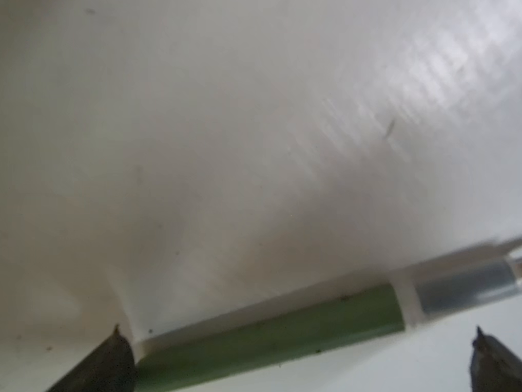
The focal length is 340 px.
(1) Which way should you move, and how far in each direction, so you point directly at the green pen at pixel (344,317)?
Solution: Right by 0.5 inches; up by 0.3 inches.
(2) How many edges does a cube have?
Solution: Twelve
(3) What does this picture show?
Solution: A green pen-like object with a clear grey section lies on a scuffed white surface, with the dark tips of a gripper at the lower edges.
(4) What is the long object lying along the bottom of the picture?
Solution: A green pen or marker
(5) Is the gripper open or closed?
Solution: Open
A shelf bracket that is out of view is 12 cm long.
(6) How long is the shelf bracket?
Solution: 12 cm
